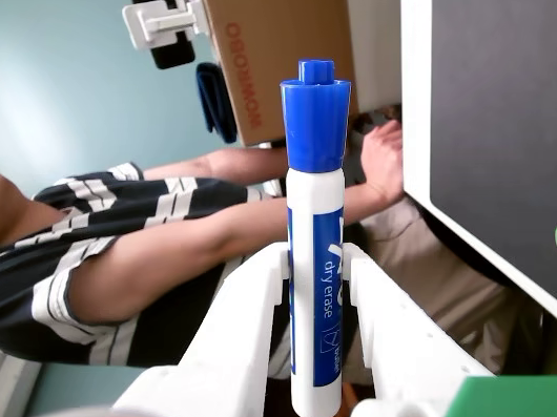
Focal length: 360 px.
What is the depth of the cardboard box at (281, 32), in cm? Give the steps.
Real size ≈ 27.0 cm
Edge pixels: (212, 41), (348, 24)
Size in the image = √((348 − 212)² + (41 − 24)²) = 137 px
Distance = focal length × real size ÷ size in the image = 360 × 27.0 ÷ 137 = 70.9 cm
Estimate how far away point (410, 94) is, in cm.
47.7
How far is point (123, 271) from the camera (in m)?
0.501
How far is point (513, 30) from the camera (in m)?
0.287
